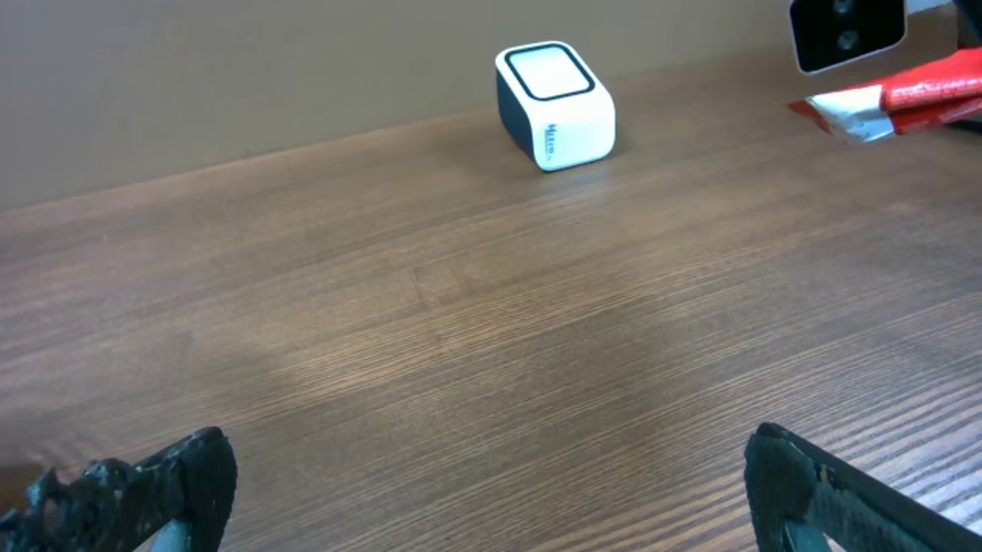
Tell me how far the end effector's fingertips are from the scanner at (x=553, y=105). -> Roughly 422 mm.
